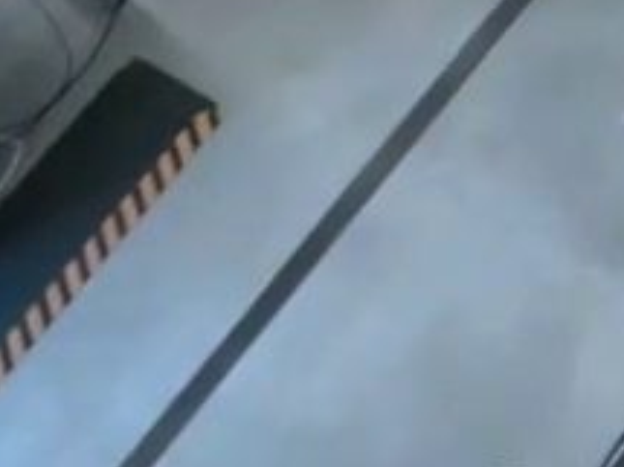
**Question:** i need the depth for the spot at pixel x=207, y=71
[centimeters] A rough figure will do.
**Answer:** About 252 cm

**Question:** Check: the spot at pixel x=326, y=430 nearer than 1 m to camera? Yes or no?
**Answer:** No

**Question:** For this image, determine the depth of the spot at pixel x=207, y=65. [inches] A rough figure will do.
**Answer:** About 100 in

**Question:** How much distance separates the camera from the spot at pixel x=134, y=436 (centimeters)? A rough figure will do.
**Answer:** About 197 cm

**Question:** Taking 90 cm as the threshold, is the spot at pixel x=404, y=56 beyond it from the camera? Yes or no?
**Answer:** Yes

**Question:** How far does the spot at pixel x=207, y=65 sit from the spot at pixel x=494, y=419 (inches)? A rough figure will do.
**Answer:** About 54 in

